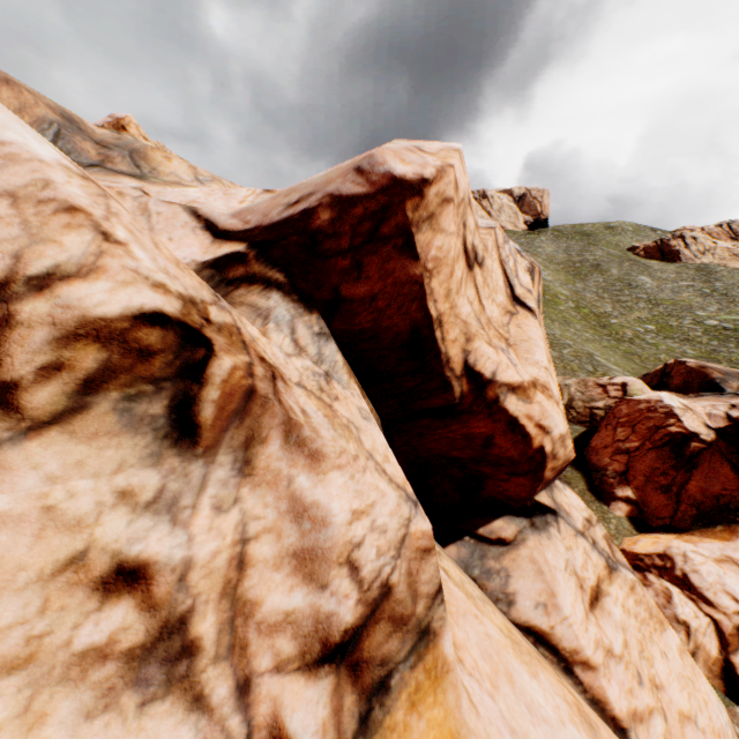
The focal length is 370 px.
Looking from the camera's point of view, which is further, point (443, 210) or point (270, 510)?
point (443, 210)

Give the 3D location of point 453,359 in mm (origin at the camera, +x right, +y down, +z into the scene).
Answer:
(1688, -198, 7449)

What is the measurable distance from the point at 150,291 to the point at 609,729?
11146 millimetres

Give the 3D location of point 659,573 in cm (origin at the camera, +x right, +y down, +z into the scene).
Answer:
(997, 699, 1268)

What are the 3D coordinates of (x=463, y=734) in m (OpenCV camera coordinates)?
(1.11, 4.30, 4.35)

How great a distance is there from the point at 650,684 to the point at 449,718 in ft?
23.9

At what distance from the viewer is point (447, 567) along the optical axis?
7.00 metres

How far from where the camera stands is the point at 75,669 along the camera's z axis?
3.13m

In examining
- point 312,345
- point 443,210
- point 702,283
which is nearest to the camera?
point 312,345

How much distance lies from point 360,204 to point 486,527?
7.80 metres

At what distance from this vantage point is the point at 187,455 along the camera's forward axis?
395 cm

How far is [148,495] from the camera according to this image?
3689 millimetres

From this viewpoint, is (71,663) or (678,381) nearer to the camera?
(71,663)

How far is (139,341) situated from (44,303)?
0.85 metres

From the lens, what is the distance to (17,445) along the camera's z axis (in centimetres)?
317

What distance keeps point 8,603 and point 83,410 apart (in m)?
1.59

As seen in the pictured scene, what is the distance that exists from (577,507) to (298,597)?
9483 mm

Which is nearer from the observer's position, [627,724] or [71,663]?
[71,663]

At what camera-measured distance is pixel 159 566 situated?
3.58 metres

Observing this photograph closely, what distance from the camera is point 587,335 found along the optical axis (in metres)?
37.9

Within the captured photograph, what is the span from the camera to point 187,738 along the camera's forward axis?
3393mm

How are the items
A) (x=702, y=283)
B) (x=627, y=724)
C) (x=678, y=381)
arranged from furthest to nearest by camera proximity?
1. (x=702, y=283)
2. (x=678, y=381)
3. (x=627, y=724)

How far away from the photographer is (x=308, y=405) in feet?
17.1
